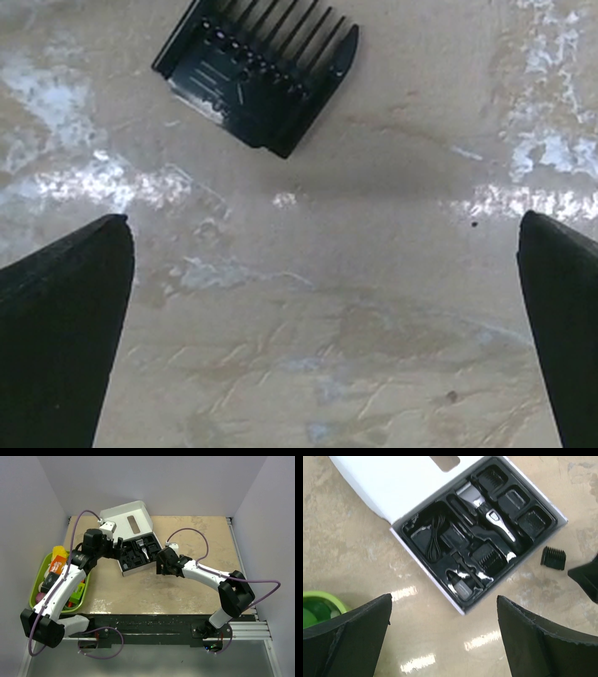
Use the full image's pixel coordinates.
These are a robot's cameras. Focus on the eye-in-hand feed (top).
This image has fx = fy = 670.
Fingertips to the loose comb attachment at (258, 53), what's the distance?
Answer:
Estimated at 69 mm.
